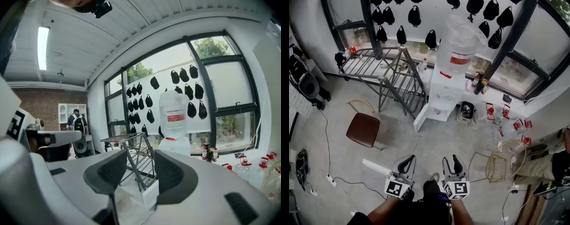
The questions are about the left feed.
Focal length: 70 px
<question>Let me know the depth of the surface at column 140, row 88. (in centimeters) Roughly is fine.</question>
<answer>It's 156cm away.</answer>
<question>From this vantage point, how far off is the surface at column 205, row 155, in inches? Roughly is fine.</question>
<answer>It's 29in away.</answer>
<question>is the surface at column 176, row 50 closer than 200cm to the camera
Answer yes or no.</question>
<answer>Yes</answer>
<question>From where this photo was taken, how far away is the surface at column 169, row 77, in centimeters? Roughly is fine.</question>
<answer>120cm from the camera.</answer>
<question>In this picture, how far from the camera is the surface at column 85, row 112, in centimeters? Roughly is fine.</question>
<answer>The camera is 241cm from the surface at column 85, row 112.</answer>
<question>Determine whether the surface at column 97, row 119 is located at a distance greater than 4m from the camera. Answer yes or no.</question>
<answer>No</answer>
